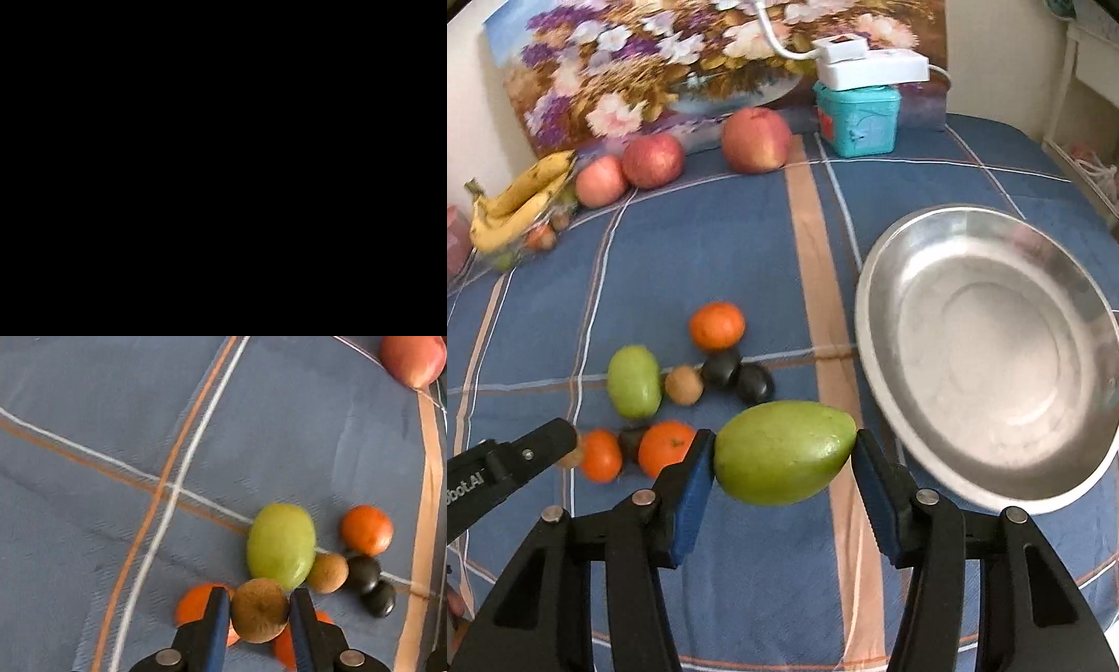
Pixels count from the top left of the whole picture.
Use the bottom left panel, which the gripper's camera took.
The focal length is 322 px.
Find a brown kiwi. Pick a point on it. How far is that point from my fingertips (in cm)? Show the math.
Where the fingertips would meet: pixel (254, 594), depth ≈ 13.1 cm
Brown kiwi: pixel (260, 611), depth ≈ 11.9 cm
Ahead = object depth - fingertip depth = 11.9 - 13.1 = -1.2 cm
Right of the fingertips ≈ 0.2 cm
Down from the fingertips ≈ 0.4 cm
Distance = √(ahead² + right² + down²) = √((-1.2)² + 0.2² + 0.4²) = 1.3 cm
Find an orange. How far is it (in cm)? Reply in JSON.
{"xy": [366, 530], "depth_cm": 20.3}
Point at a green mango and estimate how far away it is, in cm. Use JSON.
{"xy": [281, 545], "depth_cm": 17.1}
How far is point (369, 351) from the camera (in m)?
0.307
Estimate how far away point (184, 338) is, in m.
0.227
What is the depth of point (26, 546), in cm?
14.9
